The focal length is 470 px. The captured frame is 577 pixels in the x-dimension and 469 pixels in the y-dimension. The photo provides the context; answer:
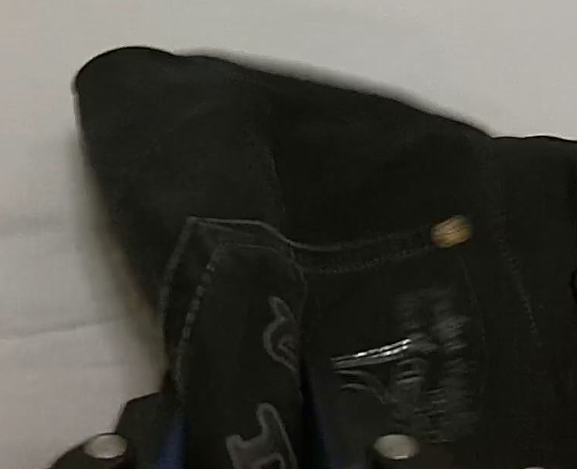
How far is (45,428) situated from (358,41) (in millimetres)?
248

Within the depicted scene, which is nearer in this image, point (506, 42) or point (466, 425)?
point (466, 425)

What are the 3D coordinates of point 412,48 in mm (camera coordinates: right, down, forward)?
(80, -116, 274)

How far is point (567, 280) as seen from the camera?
0.617 feet

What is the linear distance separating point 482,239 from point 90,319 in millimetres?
145

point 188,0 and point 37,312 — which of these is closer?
point 37,312

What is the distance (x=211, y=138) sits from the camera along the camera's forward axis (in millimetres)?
133

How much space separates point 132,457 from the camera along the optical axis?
0.074m

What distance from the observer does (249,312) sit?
110 millimetres

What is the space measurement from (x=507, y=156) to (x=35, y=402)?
20.5cm

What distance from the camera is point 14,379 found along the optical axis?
0.126 meters

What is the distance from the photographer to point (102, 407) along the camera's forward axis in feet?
0.434

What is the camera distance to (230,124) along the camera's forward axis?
138 millimetres

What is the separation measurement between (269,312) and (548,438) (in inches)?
5.62

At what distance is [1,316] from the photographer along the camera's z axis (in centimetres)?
13.3

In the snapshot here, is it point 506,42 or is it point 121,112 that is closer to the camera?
point 121,112

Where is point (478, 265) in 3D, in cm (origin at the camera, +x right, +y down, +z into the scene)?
(7.2, 1.2, 16.8)

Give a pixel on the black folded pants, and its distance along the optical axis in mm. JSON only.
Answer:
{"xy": [370, 242], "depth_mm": 156}
